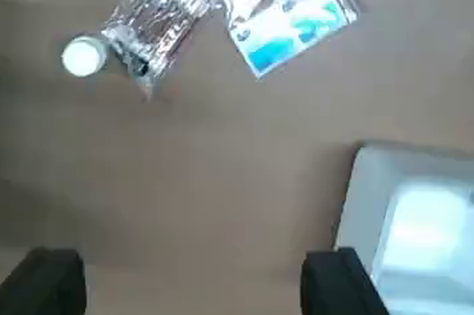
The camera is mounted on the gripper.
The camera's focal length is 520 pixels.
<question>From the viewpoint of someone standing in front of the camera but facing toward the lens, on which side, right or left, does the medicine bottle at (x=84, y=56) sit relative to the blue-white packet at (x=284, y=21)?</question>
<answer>Right</answer>
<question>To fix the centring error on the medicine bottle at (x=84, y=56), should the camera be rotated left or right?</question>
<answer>Left</answer>
